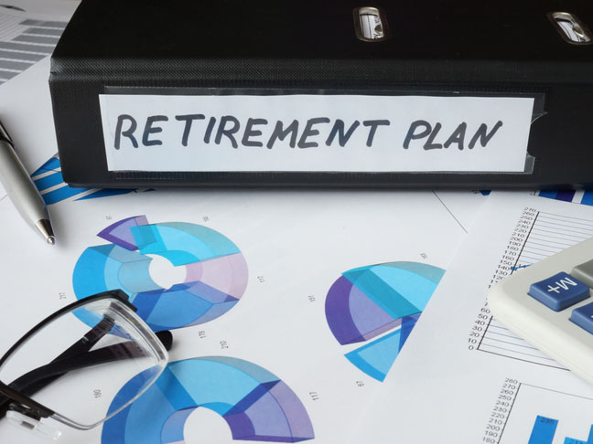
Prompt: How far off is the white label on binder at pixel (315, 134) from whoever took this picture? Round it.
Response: approximately 39 centimeters

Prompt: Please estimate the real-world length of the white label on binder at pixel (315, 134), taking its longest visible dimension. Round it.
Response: approximately 15 centimeters

